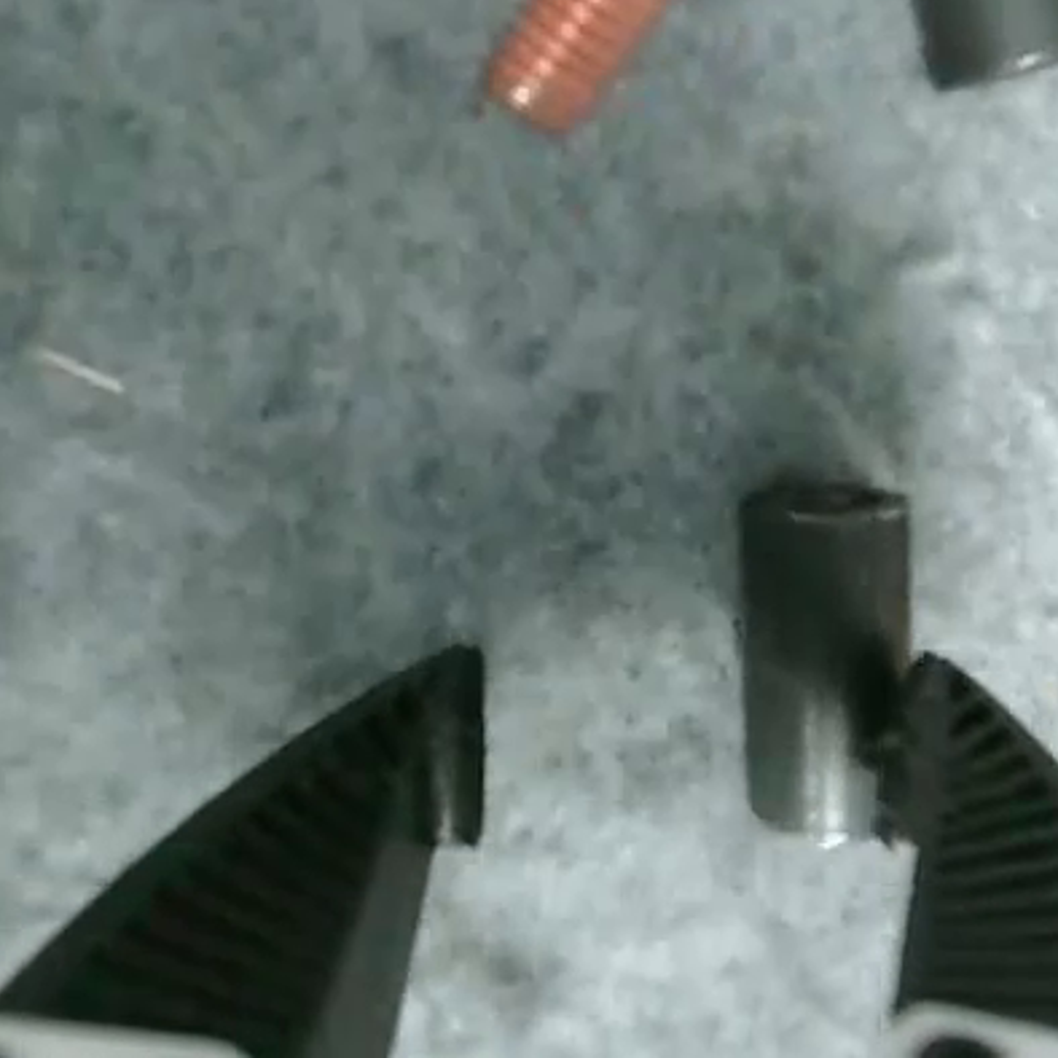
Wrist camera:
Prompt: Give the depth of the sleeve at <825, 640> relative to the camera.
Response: approx. 12.4 centimetres

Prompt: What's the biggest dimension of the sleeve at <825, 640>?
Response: approx. 3.8 centimetres

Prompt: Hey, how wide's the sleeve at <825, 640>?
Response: approx. 1.8 centimetres

